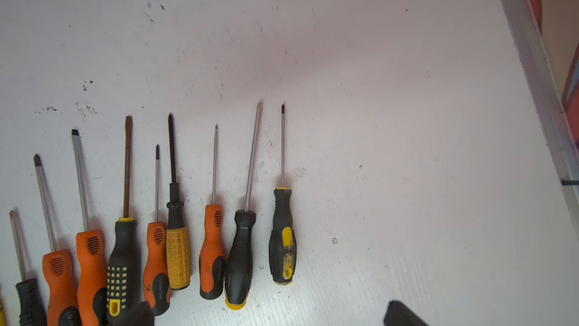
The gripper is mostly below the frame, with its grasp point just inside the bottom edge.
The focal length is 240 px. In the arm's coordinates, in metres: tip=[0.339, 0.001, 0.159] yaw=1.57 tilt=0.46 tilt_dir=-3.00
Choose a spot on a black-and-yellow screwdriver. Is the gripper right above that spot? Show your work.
Black-and-yellow screwdriver: pixel (282, 237)
Where the gripper would land: (286, 235)
Gap right in the image: about -0.003 m
Gap up in the image: about -0.002 m
Image right, in the arm's axes = (cos(yaw), sin(yaw)) = (cos(1.57), sin(1.57)) = (0.001, 1.000)
Image up, in the arm's axes = (-sin(yaw), cos(yaw)) = (-1.000, 0.001)
Move = gap right * image right + gap up * image up = -0.003 * (0.001, 1.000) + (-0.002) * (-1.000, 0.001) = (0.002, -0.003) m
Target = tip + move = (0.339, 0.001) + (0.002, -0.003) = (0.341, -0.002) m
Length of the move = sqrt(0.002^2 + (-0.003)^2) = 0.004 m
Lined up (within 0.02 m)? 0.004 < 0.02, so yes
